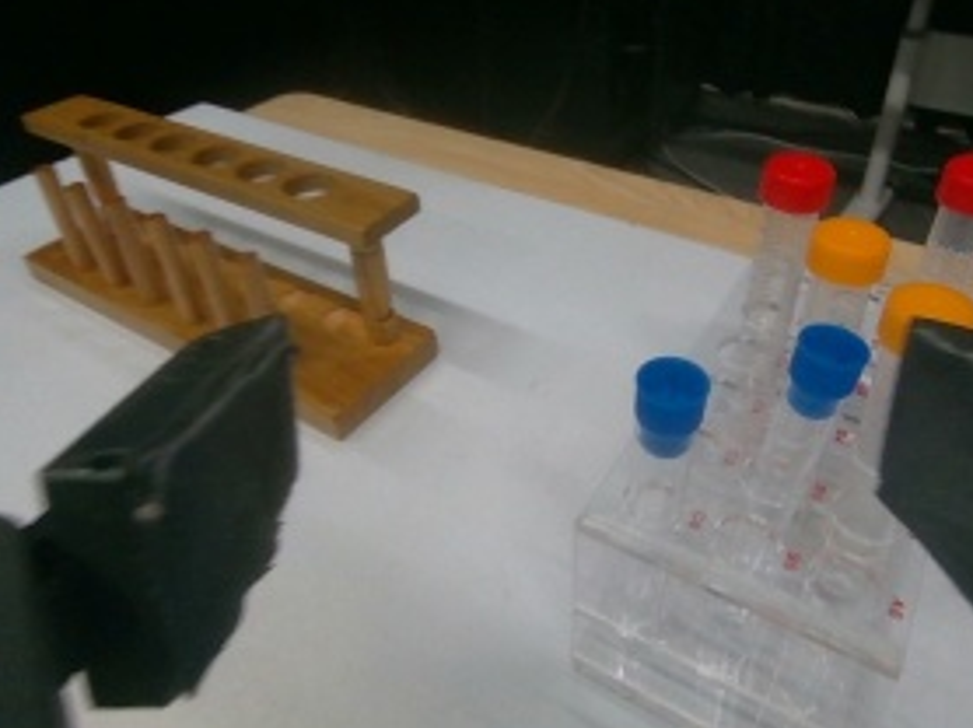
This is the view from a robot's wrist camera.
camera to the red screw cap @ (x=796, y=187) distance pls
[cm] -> 22.5 centimeters
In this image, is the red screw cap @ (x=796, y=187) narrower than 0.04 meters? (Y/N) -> Y
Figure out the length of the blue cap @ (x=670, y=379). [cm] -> 2.2 centimeters
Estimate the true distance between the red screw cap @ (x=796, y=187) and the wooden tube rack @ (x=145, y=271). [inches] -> 11.8 inches
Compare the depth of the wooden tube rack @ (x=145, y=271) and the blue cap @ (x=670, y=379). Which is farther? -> the wooden tube rack
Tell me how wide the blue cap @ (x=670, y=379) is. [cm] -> 1.4 centimeters
